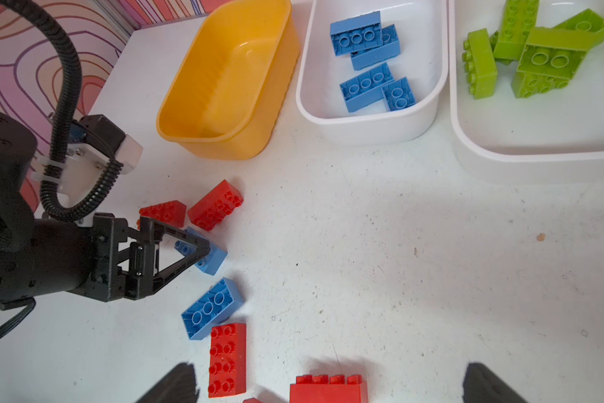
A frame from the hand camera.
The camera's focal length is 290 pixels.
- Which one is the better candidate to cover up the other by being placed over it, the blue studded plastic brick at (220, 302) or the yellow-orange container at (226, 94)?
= the yellow-orange container
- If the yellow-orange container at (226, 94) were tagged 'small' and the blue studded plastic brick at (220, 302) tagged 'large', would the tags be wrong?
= yes
